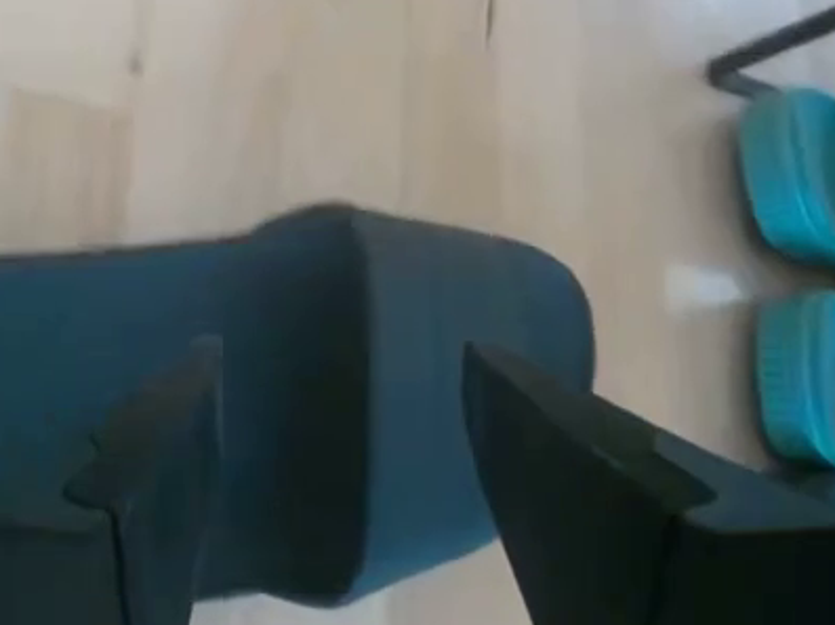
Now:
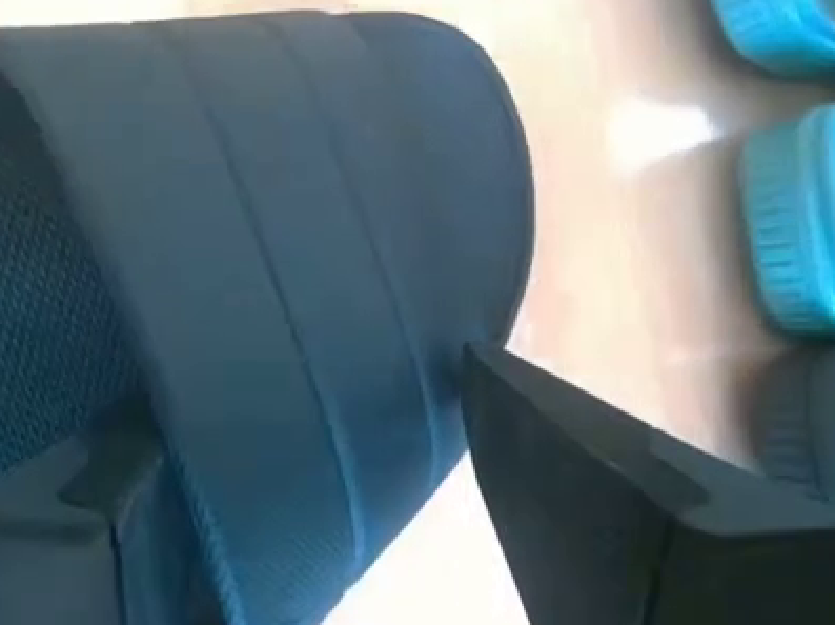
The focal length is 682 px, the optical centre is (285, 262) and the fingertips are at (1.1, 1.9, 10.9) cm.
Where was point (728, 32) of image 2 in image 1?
[760, 223]
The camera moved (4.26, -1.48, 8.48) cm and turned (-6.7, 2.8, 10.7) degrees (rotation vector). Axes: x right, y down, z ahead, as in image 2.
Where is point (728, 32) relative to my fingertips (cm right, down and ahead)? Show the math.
Same point in image 1: (760, 223)
Lens distortion: small, but the shift is too small to rely on once the turn is undone
Depth by eye: about 23.3 cm
Right of the camera: about 15.4 cm
Down from the camera: about -8.0 cm
Offset = (right, down, depth) - fingertips = (15.4, -8.0, 23.3) - (1.1, 1.9, 10.9) = (14.3, -9.9, 12.4) cm
Would closing now pinch that exact spot? no
